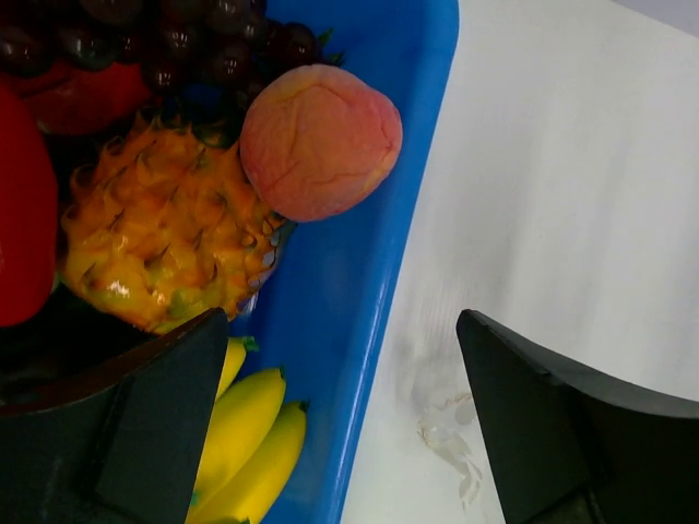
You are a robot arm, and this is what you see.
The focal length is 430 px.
Determine whether point (576, 377) or the grapes at pixel (208, 33) is closer to the camera.
=> Point (576, 377)
Determine whether point (412, 385) or the peach at pixel (320, 141) is closer to the camera.
=> The peach at pixel (320, 141)
Determine whether point (493, 43) or point (307, 456) is closer to the camera.
=> Point (307, 456)
Tell me how far into the scene point (312, 138) sits, measured from the camera. Measure in m. Round it.
=> Around 0.17 metres
How far off is point (199, 282) from whoever took this picture (m)? Round it.
=> Around 0.18 metres
How far away does point (165, 68) sit from the point where this was shot (m)? Round it.
=> Around 0.17 metres
need distance point (493, 43) to the grapes at pixel (208, 33)
Measure in m. Round it.
=> Around 0.26 metres
